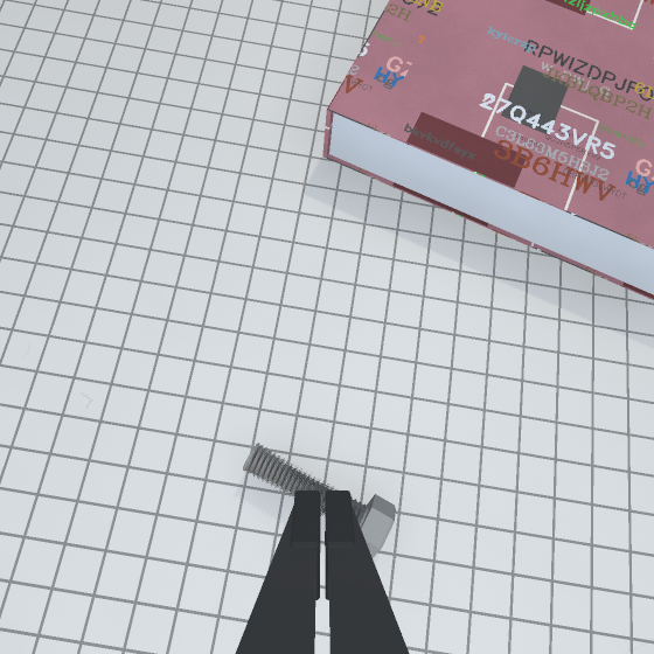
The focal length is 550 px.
farther item, the book @ column 514, row 122 vs the bolt @ column 278, row 473 = book
straight-line distance the book @ column 514, row 122 to the bolt @ column 278, row 473 (m) = 0.173
the point at column 237, row 259–the point at column 286, row 245 distance (m) = 0.023
